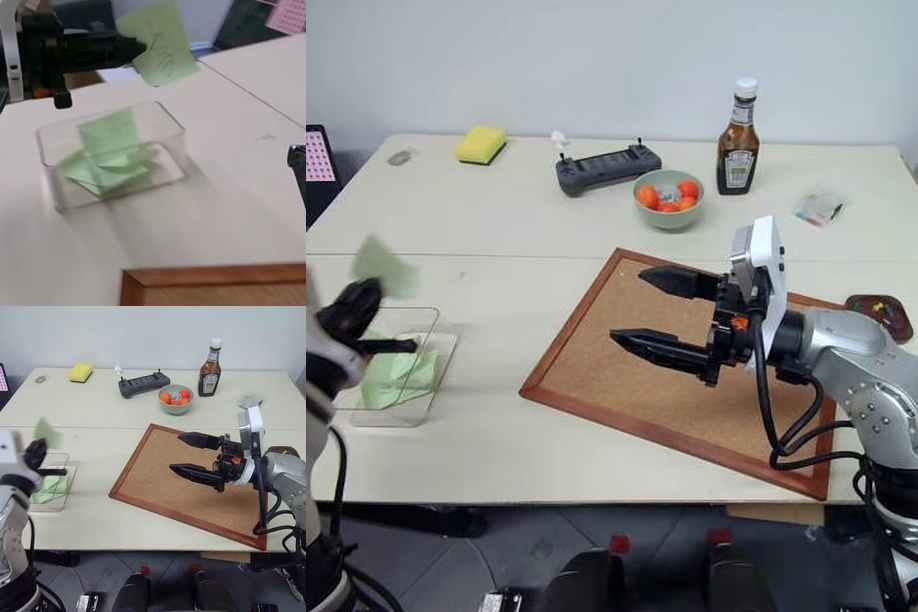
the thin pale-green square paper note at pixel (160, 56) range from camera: 36.6 cm
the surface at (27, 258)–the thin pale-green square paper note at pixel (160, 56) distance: 21.2 cm
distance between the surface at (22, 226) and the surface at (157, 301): 17.0 cm
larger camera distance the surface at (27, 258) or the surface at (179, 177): the surface at (179, 177)
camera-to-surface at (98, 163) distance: 47.4 cm
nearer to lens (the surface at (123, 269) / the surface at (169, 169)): the surface at (123, 269)
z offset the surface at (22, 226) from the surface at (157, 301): 10.4 cm
